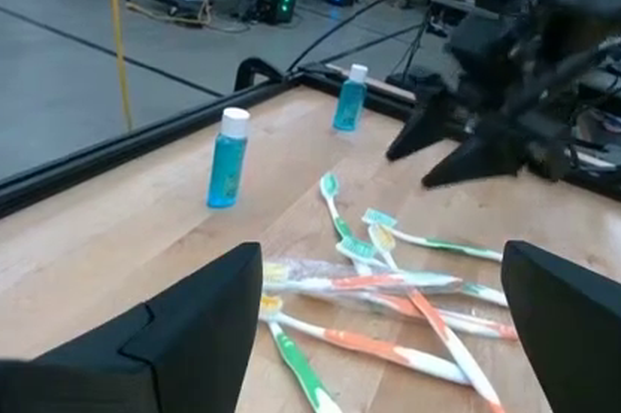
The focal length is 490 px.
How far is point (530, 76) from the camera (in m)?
0.404
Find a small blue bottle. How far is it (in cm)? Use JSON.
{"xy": [233, 131], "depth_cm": 41.5}
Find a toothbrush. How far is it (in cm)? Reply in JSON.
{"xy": [409, 357], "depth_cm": 32.8}
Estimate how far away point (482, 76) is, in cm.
41.2
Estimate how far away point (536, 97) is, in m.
0.404
